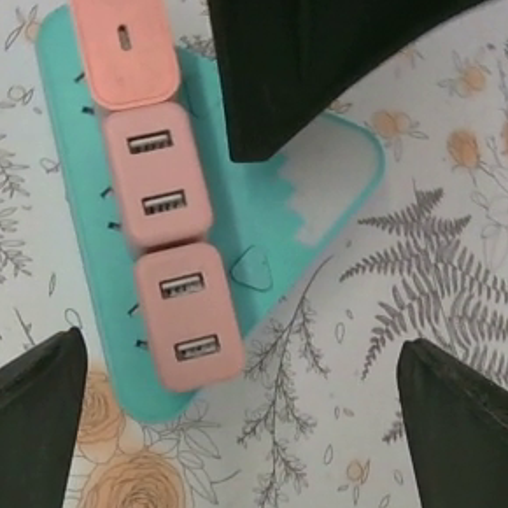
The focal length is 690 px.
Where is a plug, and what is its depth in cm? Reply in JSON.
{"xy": [197, 345], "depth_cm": 19.9}
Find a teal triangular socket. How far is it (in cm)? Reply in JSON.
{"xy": [282, 209], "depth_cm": 24.8}
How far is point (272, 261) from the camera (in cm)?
24.5
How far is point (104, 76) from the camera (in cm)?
20.0
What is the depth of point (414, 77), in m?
0.33
